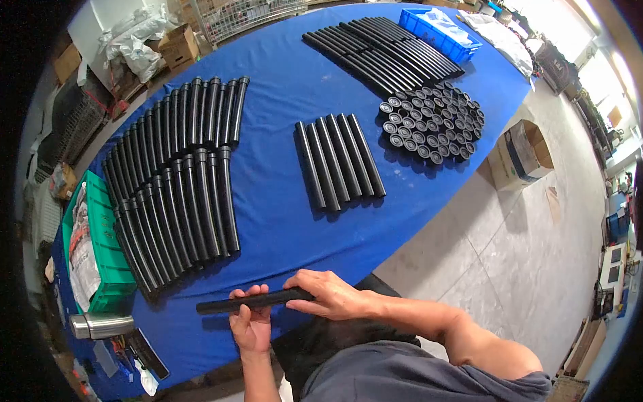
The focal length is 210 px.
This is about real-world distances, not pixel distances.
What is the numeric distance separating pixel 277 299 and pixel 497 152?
156.9cm

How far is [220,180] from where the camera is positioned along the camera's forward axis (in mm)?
435

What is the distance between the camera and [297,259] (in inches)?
15.90

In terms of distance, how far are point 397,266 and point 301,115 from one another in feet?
2.96

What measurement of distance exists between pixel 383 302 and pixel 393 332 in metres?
0.17

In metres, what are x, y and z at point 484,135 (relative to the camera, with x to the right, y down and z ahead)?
(0.525, -0.218, 0.494)

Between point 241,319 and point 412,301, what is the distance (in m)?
0.30

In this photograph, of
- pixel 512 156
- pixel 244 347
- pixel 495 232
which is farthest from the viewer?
pixel 495 232

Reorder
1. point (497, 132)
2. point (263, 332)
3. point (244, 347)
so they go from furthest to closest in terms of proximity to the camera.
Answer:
point (497, 132) → point (263, 332) → point (244, 347)

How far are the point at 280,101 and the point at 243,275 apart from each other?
17.67 inches

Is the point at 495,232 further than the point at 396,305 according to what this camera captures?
Yes

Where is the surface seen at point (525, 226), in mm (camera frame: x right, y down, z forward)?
(1580, 197, 1020)

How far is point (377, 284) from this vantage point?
52.3cm

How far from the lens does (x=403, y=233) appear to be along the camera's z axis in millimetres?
428

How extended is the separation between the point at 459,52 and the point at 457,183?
0.56 meters

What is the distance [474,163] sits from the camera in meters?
0.47

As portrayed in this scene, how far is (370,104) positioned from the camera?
520mm

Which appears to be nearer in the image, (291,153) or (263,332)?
(263,332)

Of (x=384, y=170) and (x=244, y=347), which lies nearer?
(x=244, y=347)

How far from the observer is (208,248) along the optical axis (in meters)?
0.37

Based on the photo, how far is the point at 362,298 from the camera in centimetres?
31.1

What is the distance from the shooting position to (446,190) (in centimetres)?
44.9

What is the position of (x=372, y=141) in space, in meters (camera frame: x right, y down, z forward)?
(0.124, -0.147, 0.484)
